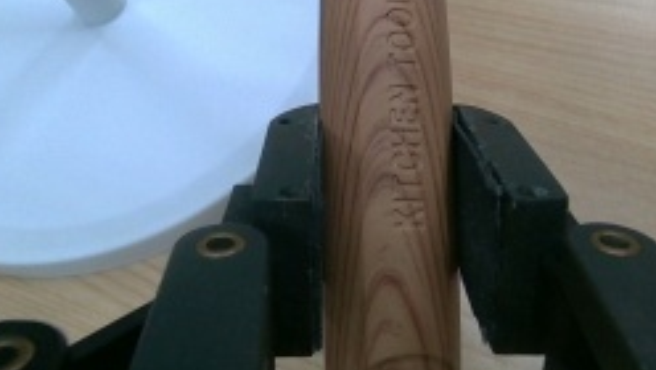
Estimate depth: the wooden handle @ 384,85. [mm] ~90 mm
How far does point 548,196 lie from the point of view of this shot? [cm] ~7.3 cm
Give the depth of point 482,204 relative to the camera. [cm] ~8.1 cm
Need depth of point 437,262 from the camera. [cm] ~8.9 cm
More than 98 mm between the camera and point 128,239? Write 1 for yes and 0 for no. 1
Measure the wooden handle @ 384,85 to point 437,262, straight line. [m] ~0.029 m
